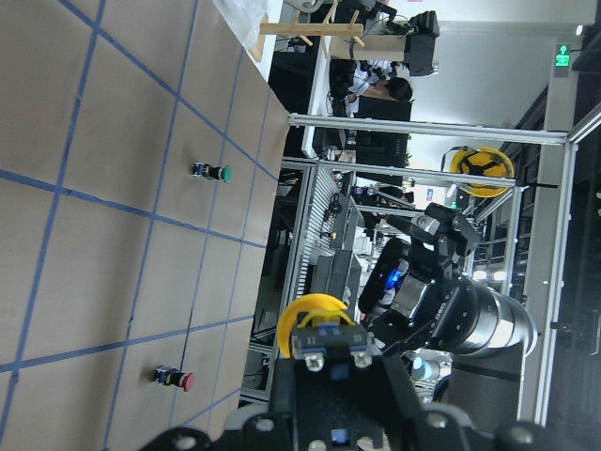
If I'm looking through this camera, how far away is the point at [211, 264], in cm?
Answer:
111.7 cm
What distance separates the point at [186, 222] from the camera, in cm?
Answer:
96.1 cm
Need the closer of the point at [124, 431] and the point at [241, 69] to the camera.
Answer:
The point at [124, 431]
